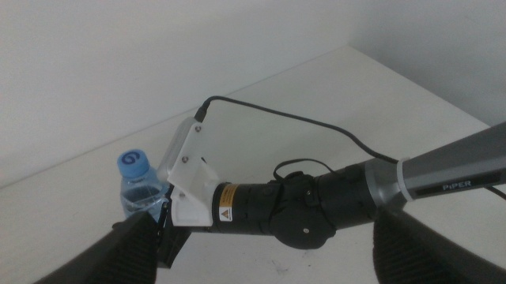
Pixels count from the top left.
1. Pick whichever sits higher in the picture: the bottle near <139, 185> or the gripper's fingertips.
the bottle near <139, 185>
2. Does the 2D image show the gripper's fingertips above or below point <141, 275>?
above
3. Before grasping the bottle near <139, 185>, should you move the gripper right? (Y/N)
N
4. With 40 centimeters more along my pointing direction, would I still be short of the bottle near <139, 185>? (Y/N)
N
